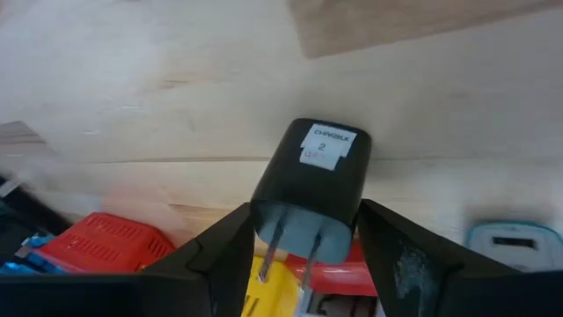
Prompt: Quick one: fingertip distance to the black charger at pixel [312, 188]?
Response: Approx. 0.9 in.

